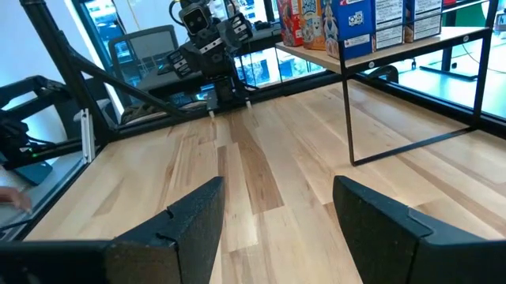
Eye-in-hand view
**Question:** In the image seen by the wrist camera, must the arm shift upward or downward to aim at the blue cereal box located at (x=349, y=27)?
**Answer:** Up.

**Question:** What is the depth gap between the gripper fingertips and the orange box located at (x=311, y=23), along the approach direction only (mm)?
**Answer:** About 392 mm.

**Question:** Quick one: is the orange box located at (x=311, y=23) leftward of the tool tip? (Y/N)
**Answer:** N.

**Question:** Give the depth of the blue cereal box located at (x=349, y=27) relative to the camera. Report lengths in mm.
**Answer:** About 320 mm.

**Question:** For alignment with the blue cereal box located at (x=349, y=27), what lateral step should the arm take (mm)?
**Answer:** Right: 103 mm.

